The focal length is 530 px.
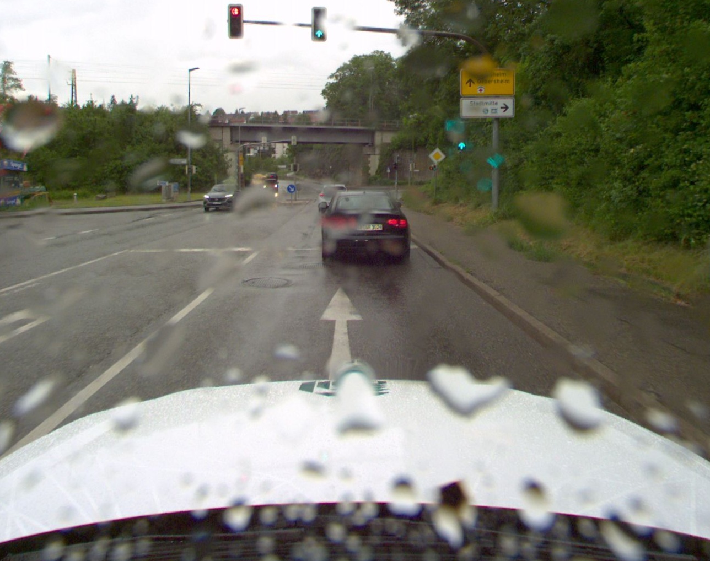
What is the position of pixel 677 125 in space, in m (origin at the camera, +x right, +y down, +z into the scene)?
(5.11, -2.43, 8.37)

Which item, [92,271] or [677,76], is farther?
[92,271]

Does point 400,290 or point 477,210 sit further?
point 477,210

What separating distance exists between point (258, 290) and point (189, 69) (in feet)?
117

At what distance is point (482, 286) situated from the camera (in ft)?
24.5

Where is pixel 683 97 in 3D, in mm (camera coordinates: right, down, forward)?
(5019, -2762, 7987)

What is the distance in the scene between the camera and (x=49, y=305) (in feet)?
22.7

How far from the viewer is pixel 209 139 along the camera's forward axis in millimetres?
61060

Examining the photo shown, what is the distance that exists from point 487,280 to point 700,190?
3293 mm

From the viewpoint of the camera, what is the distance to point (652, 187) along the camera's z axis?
8977mm

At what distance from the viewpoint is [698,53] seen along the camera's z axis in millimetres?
7738

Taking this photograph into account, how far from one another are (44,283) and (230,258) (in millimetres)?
3550

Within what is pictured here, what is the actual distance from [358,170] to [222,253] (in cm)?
6739

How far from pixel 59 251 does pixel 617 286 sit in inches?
460

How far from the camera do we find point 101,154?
52720 millimetres

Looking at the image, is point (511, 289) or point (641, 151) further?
point (641, 151)

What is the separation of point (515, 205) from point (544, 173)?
1.79 m

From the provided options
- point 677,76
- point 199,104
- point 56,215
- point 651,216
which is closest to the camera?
point 677,76

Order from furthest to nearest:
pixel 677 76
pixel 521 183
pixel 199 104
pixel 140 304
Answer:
1. pixel 199 104
2. pixel 521 183
3. pixel 677 76
4. pixel 140 304

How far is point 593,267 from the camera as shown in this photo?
900cm

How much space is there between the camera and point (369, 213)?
9767mm

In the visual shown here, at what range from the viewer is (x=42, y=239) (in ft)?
51.2

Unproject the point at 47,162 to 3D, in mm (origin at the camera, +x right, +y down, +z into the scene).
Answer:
(-29969, -11272, 49776)
